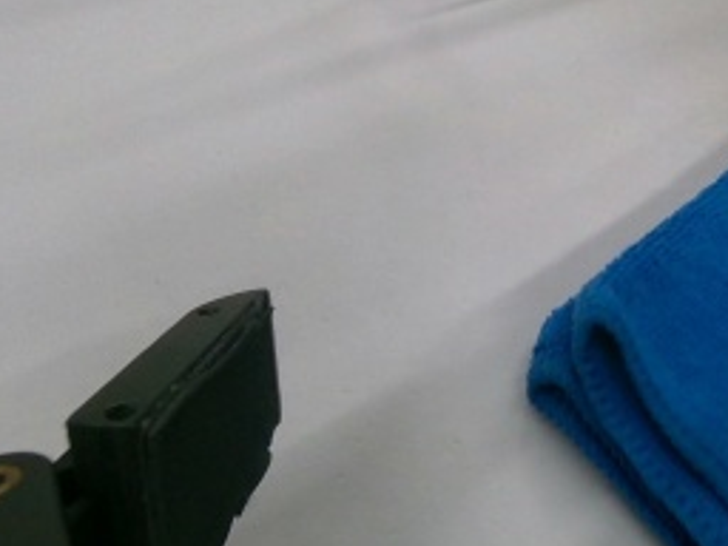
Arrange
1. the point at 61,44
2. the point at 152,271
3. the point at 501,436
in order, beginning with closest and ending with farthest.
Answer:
1. the point at 501,436
2. the point at 152,271
3. the point at 61,44

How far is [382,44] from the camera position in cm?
20.1

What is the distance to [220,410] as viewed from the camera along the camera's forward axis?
0.262 feet

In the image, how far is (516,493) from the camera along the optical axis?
126 millimetres

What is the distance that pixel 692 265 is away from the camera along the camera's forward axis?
136 millimetres

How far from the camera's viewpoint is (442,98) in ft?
0.620

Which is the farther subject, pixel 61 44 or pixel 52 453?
pixel 61 44

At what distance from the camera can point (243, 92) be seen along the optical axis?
0.620ft

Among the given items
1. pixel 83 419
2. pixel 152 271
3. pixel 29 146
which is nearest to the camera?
pixel 83 419

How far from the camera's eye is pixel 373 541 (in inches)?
4.81

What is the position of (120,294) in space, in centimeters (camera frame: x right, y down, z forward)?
(-5.5, 0.5, 15.3)

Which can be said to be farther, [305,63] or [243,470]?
[305,63]

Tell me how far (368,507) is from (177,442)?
0.067 meters

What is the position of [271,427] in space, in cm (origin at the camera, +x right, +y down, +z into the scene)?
(-1.4, 2.4, 9.7)

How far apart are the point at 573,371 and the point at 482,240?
0.149 ft

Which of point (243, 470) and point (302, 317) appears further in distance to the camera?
point (302, 317)

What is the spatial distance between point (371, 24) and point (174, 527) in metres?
0.177

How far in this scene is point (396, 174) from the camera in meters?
0.172

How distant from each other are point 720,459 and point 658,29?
0.159 m

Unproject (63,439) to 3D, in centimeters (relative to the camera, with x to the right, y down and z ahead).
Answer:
(-6.0, 3.4, 13.5)

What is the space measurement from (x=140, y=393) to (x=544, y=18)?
19.4 centimetres

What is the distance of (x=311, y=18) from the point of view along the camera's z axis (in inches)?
8.16

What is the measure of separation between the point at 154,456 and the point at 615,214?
0.459 feet
